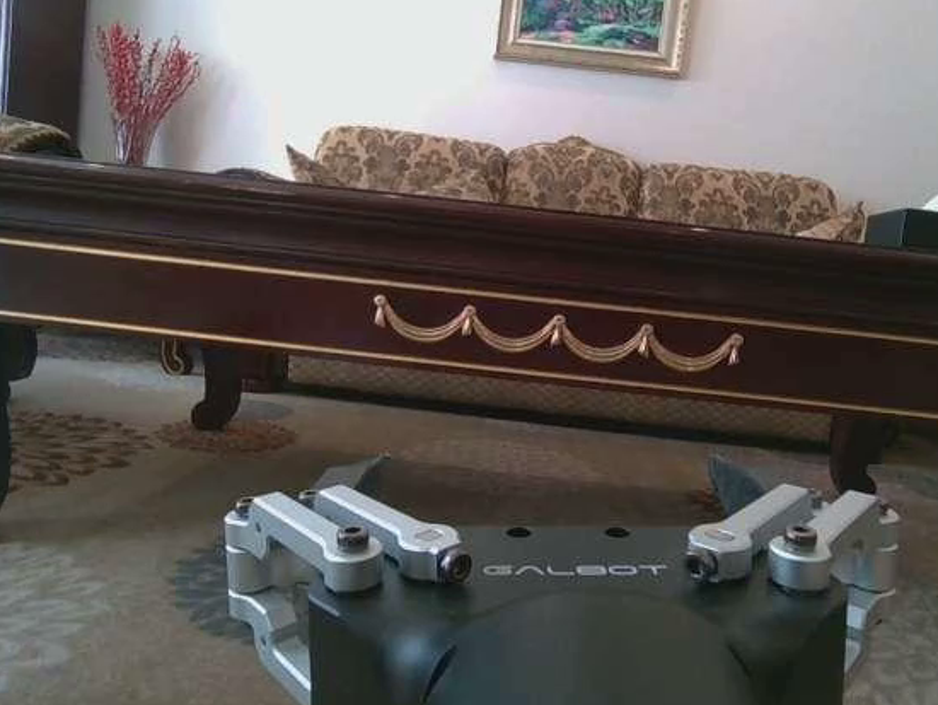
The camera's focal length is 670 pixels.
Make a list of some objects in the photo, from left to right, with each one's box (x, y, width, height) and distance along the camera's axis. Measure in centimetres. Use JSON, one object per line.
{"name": "red branch decoration", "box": [96, 22, 105, 144], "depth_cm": 277.0}
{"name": "brown floral sofa", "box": [287, 126, 578, 316], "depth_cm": 260.5}
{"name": "patterned cushion", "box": [287, 145, 63, 43], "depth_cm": 215.2}
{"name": "patterned cushion", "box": [300, 126, 205, 75], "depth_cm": 258.7}
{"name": "patterned cushion", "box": [505, 137, 136, 80], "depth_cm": 260.3}
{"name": "patterned cushion", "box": [640, 164, 197, 70], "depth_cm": 255.4}
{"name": "patterned cushion", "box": [796, 203, 70, 39], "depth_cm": 211.6}

